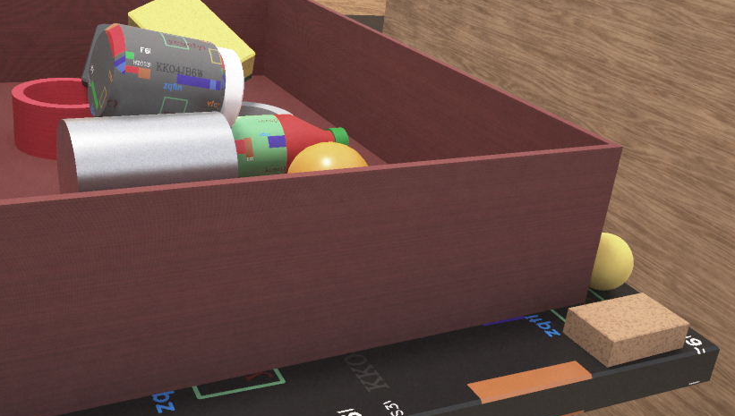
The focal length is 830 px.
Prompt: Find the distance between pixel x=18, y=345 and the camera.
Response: approx. 15.7 inches

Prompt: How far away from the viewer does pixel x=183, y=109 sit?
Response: approx. 23.9 inches

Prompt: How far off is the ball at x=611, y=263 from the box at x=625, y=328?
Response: approx. 3.0 inches

